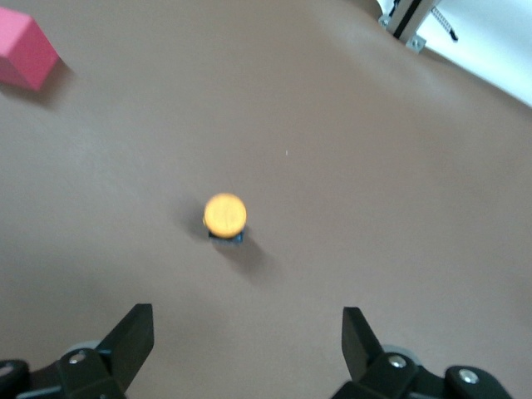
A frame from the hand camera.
<question>tcp to the pink foam cube along the approach axis, how far
I need it in m.</question>
<answer>0.219 meters.</answer>
<question>Q: Based on the wrist camera image, which vertical direction must the end effector shift to point directly at the pink foam cube?</question>
<answer>Up.</answer>
<question>Checking alignment with the pink foam cube: does the arm go left or right?</question>
<answer>Left.</answer>
